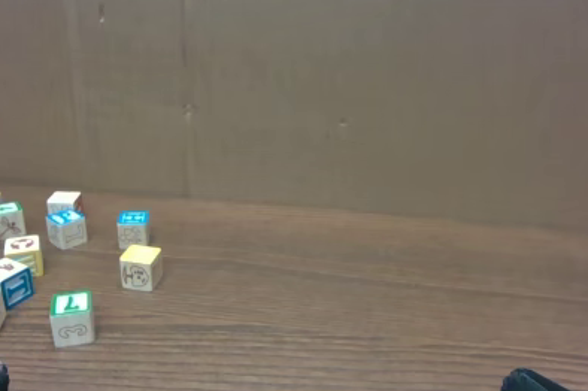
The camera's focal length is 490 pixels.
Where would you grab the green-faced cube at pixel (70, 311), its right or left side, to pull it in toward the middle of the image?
Right

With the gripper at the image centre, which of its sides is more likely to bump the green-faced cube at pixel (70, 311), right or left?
Left

